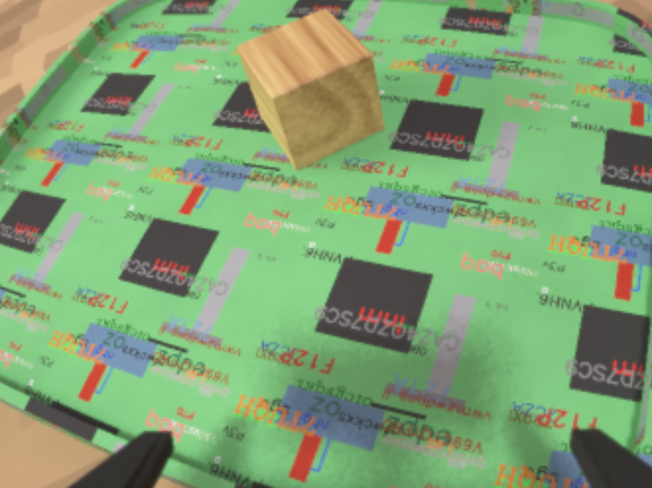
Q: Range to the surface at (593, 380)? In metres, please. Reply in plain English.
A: The scene depth at the surface at (593, 380) is 0.170 m.
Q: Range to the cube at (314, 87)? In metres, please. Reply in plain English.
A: The scene depth at the cube at (314, 87) is 0.215 m.
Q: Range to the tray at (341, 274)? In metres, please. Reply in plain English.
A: The scene depth at the tray at (341, 274) is 0.210 m.
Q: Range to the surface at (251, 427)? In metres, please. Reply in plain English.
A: The scene depth at the surface at (251, 427) is 0.184 m.
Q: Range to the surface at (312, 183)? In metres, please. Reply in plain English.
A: The scene depth at the surface at (312, 183) is 0.236 m.
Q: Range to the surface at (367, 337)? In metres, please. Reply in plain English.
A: The scene depth at the surface at (367, 337) is 0.194 m.
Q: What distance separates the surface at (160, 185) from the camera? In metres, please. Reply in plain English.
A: The z-distance from the camera to the surface at (160, 185) is 0.252 m.
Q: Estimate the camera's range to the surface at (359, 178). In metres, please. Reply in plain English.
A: Along the camera's viewing axis, the surface at (359, 178) is 0.233 m out.
